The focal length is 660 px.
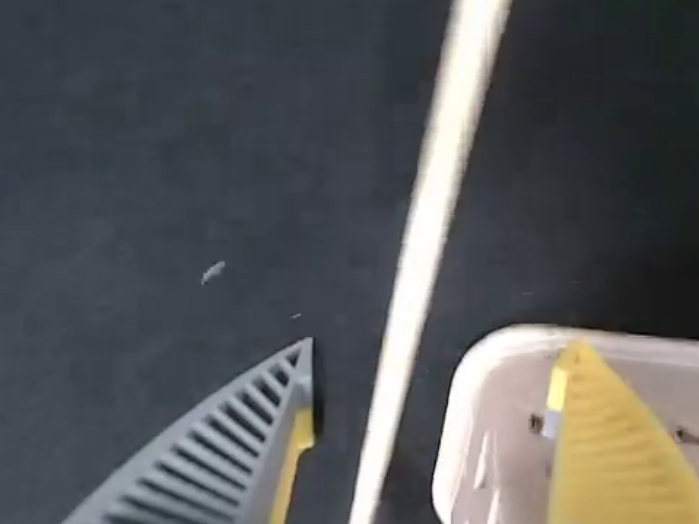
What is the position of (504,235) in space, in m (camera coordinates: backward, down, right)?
(-0.164, -0.007, 0.038)

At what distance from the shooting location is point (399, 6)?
5.61 inches

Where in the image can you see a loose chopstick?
[437, 209]

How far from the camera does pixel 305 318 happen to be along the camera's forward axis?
6.88 inches

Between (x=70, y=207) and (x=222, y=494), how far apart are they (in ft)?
0.323

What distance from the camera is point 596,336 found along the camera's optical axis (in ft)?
0.553

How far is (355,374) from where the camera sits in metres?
0.182

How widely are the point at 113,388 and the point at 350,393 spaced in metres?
0.066

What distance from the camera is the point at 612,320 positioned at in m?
0.173

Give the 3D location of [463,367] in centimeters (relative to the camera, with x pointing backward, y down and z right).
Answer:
(-17.7, 2.8, 3.0)

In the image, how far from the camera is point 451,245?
0.165 meters

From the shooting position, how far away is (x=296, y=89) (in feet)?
0.493

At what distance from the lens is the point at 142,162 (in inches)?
6.22

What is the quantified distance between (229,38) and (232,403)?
8.1 centimetres

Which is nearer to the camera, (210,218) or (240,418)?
(240,418)

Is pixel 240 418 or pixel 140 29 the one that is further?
pixel 140 29

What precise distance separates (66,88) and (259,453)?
9.9cm

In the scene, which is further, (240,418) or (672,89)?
(672,89)
